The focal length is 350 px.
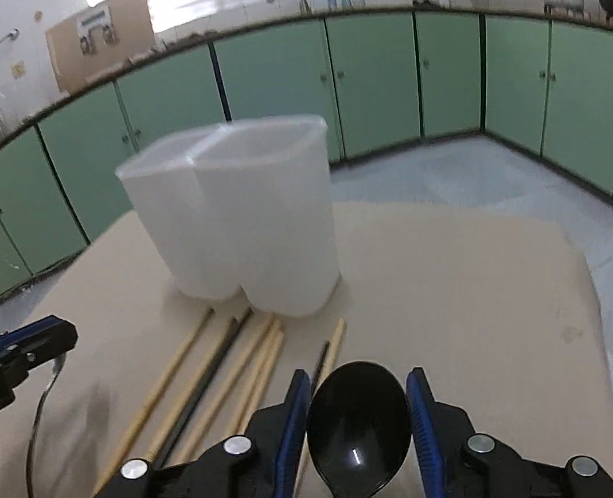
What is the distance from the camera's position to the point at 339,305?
9.80 inches

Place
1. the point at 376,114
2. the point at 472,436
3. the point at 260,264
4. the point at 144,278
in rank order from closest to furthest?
the point at 472,436 → the point at 260,264 → the point at 144,278 → the point at 376,114

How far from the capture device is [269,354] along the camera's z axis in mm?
222

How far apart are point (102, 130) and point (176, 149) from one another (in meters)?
1.385

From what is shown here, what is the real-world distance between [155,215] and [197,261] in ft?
0.155

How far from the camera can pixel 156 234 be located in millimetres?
248

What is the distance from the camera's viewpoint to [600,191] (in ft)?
3.609

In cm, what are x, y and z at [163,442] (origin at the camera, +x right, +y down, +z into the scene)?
(-9.3, 11.4, 18.1)

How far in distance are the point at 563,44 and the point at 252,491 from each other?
1706 mm

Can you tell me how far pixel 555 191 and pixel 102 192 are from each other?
2020 mm

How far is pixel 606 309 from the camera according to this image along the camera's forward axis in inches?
27.58

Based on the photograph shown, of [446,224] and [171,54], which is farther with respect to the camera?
[171,54]

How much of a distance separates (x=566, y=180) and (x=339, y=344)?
1625mm

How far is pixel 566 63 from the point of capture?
3.407 ft

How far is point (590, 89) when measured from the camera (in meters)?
0.967

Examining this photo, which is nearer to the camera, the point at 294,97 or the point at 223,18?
the point at 294,97

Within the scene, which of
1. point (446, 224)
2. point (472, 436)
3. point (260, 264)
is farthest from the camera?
point (446, 224)

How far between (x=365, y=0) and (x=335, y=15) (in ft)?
2.297

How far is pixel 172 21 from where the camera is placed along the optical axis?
5.101ft

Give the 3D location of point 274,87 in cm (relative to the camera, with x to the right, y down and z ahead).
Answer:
(-15.4, -69.8, 141.4)

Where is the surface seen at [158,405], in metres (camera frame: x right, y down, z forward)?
(-0.104, 0.102, 0.208)

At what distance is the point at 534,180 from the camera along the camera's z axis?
1.313 metres

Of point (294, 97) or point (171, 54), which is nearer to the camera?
point (171, 54)
